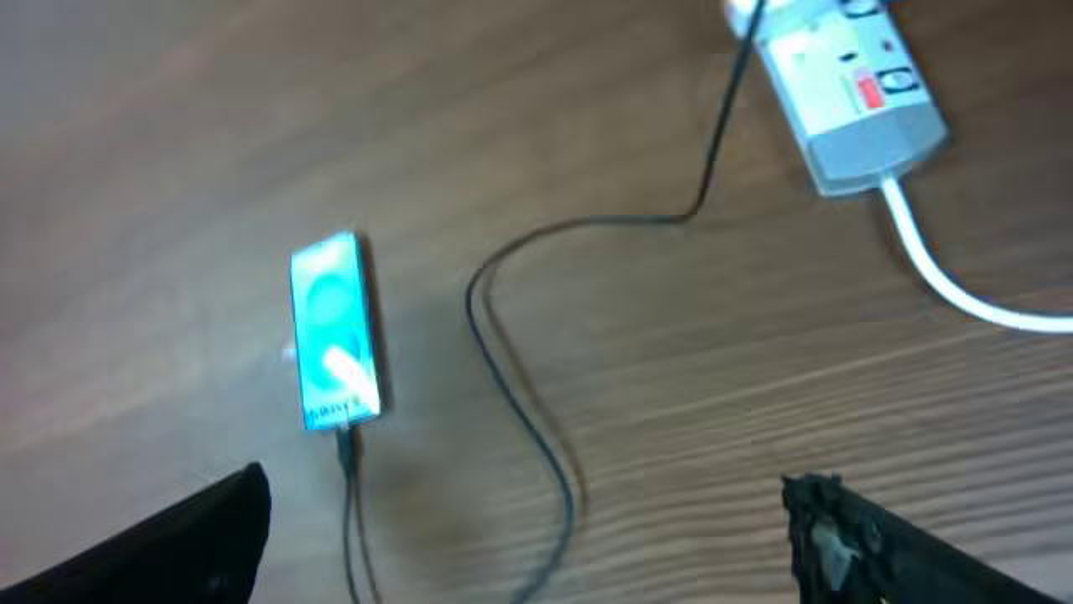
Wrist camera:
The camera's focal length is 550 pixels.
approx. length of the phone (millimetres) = 150
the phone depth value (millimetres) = 419
